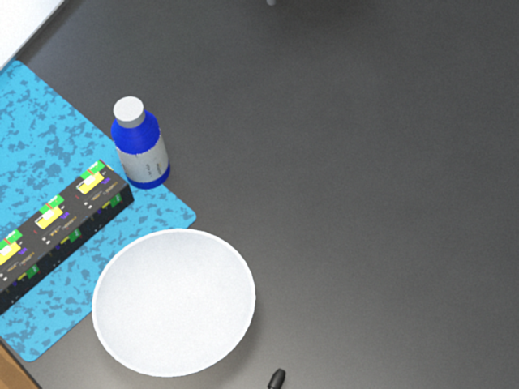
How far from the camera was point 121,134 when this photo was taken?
1251 millimetres

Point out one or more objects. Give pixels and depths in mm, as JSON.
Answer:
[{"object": "bottle", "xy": [139, 144], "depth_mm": 1254}]

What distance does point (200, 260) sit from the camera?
1249 millimetres

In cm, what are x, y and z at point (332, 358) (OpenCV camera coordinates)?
(7.2, 16.2, 120.2)

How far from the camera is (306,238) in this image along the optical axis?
127.5 centimetres

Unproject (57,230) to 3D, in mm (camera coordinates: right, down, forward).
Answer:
(-210, 38, 1265)

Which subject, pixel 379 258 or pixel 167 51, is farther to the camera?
pixel 167 51

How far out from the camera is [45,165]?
1353 mm

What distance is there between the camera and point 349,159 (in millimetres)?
1322

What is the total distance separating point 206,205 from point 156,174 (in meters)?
0.063

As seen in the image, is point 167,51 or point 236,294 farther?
point 167,51

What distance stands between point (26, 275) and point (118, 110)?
0.194 meters

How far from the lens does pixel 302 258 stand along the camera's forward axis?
126.4cm

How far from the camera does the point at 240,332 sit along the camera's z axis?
46.64 inches

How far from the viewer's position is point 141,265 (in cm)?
124.7

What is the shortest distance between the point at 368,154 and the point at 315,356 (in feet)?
0.804

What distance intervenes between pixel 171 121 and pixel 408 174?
0.274 m
